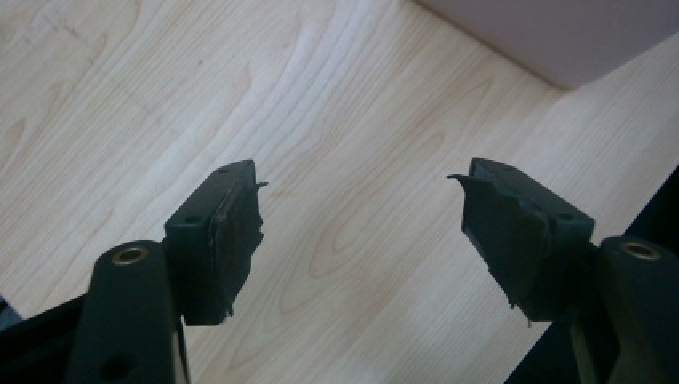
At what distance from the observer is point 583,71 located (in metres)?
0.204

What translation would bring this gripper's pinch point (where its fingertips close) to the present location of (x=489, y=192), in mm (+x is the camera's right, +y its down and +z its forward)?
(37, 5, -12)

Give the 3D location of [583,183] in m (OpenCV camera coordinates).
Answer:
(0.159, -0.006, 0.225)

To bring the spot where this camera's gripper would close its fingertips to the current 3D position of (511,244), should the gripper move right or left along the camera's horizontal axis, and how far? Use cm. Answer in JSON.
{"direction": "right", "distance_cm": 3.7}

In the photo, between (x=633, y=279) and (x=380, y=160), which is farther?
(x=380, y=160)

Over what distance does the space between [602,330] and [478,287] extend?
0.528ft

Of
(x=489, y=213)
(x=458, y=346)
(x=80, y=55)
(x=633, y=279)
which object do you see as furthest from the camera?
(x=80, y=55)

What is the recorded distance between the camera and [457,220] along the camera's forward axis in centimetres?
22.4

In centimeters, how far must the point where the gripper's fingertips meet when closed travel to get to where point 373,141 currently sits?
12.8

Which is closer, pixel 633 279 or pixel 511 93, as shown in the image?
pixel 633 279

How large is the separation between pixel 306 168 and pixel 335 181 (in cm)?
2.1

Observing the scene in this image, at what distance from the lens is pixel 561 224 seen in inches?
2.81

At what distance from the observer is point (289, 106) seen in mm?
235

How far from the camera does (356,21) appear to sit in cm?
24.1

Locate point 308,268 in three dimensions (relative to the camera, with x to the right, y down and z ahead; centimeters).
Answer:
(-2.0, 4.8, 22.3)

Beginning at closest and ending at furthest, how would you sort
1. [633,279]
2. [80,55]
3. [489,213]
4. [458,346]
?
1. [633,279]
2. [489,213]
3. [458,346]
4. [80,55]

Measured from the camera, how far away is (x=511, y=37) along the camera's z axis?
0.208m

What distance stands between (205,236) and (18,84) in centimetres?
27.3

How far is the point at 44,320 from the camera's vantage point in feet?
0.204

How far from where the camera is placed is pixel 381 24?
240mm

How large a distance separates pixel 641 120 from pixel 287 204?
9.45 inches

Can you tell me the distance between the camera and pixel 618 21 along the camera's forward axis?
0.159m

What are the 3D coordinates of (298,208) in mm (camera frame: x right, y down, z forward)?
(-27, 11, 227)

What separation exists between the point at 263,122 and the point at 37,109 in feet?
0.523

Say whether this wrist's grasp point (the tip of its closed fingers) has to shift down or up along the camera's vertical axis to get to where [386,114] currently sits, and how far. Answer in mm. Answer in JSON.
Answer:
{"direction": "up", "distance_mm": 48}

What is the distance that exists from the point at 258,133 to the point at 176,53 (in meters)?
0.083

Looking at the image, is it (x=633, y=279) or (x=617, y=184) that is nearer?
(x=633, y=279)
